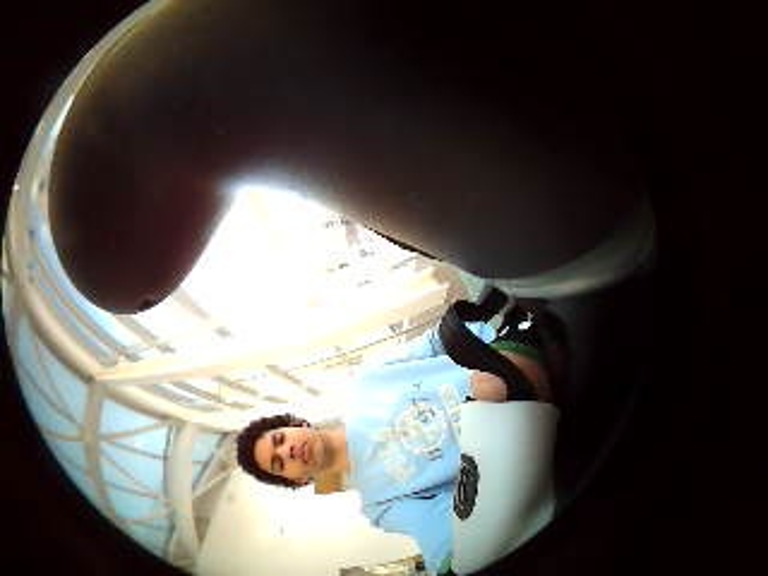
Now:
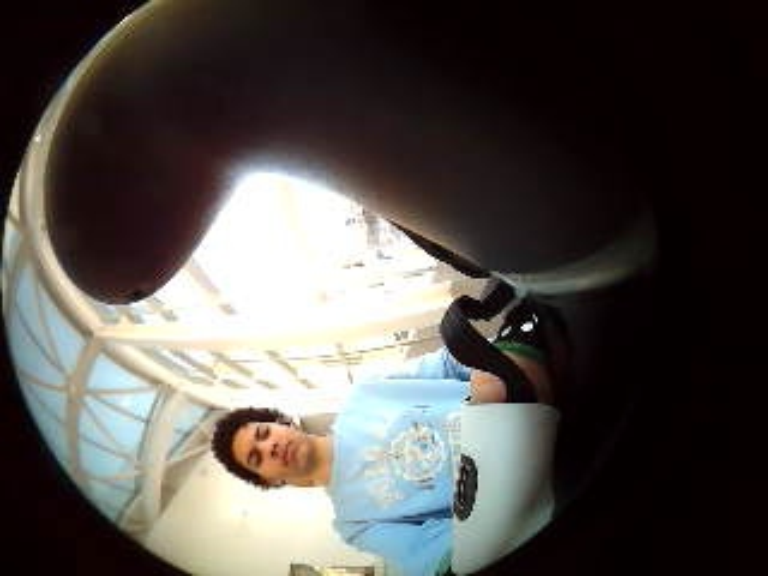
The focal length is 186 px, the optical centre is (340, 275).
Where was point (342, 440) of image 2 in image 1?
[352, 428]
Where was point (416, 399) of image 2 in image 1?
[414, 379]
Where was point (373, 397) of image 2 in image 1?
[374, 385]
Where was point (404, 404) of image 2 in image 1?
[403, 385]
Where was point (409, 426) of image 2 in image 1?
[409, 403]
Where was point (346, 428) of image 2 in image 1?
[355, 417]
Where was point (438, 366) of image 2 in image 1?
[427, 346]
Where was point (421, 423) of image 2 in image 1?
[418, 399]
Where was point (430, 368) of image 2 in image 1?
[421, 350]
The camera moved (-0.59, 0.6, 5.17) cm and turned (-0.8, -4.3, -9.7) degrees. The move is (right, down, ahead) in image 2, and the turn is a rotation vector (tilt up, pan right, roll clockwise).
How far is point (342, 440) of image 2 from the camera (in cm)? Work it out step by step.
Same point in image 1: (352, 428)
Lens distortion: too large to triangulate
Depth by eye ~ 37.3 cm
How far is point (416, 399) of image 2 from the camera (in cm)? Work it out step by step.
Same point in image 1: (414, 379)
Lens distortion: too large to triangulate
Depth by eye ~ 37.1 cm
